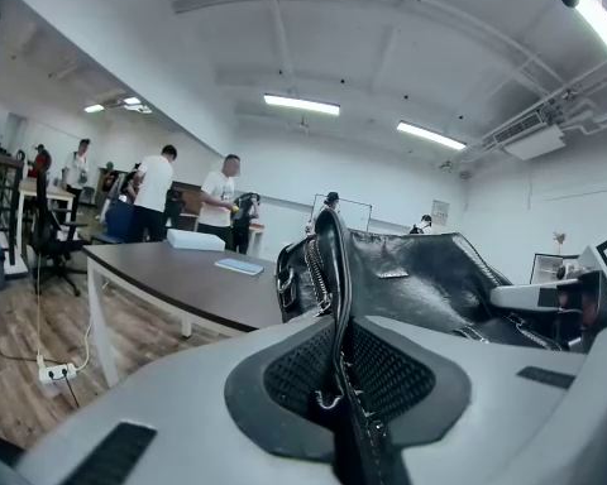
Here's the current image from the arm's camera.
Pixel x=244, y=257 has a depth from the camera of 1.29 m.
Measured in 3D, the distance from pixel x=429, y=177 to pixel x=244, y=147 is 4.49 m.
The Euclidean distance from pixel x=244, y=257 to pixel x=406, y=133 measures 3.82 m.
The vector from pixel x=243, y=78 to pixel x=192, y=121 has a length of 1.22 m.
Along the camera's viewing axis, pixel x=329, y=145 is 3.98 m out.
